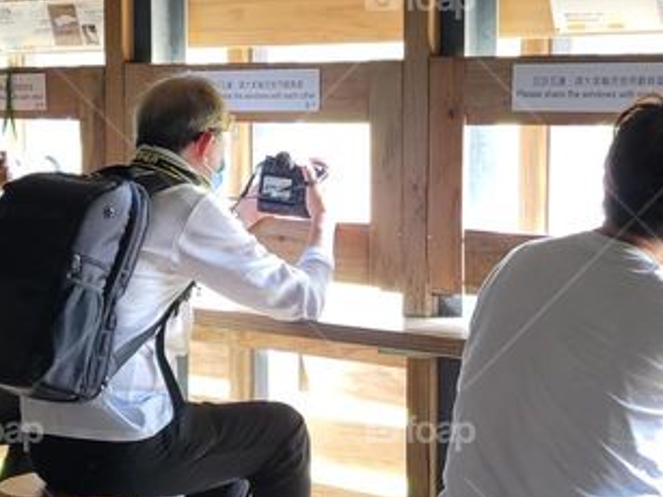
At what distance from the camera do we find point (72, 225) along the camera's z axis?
2.68 m

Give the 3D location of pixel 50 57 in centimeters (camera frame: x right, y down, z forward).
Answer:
(-78, -53, 430)

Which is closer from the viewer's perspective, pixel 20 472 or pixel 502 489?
pixel 502 489

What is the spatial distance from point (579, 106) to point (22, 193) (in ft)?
3.53

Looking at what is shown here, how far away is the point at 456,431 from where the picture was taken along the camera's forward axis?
2346mm

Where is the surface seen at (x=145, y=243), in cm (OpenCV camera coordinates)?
(-34, -1, 281)

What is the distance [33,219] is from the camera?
2.73m

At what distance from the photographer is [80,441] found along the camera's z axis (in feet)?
9.31

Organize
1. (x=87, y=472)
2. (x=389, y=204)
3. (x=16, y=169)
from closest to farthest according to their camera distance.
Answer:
(x=87, y=472)
(x=389, y=204)
(x=16, y=169)

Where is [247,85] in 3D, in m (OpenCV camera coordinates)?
(-0.19, -0.38, 3.58)

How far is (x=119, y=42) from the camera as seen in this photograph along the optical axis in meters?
3.86

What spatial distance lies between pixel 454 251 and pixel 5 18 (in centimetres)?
168

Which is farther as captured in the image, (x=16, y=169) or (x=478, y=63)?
(x=16, y=169)

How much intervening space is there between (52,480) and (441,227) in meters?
0.97

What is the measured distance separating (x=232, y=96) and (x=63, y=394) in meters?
1.12

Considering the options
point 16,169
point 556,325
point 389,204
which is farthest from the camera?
point 16,169

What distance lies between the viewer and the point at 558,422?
7.11 ft

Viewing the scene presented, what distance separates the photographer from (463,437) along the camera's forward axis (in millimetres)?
2313

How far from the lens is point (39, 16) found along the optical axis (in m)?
4.20

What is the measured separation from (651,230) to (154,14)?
1.95 m

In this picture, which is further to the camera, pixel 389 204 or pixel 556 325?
pixel 389 204

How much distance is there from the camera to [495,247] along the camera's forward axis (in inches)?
126

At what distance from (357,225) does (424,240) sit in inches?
9.0
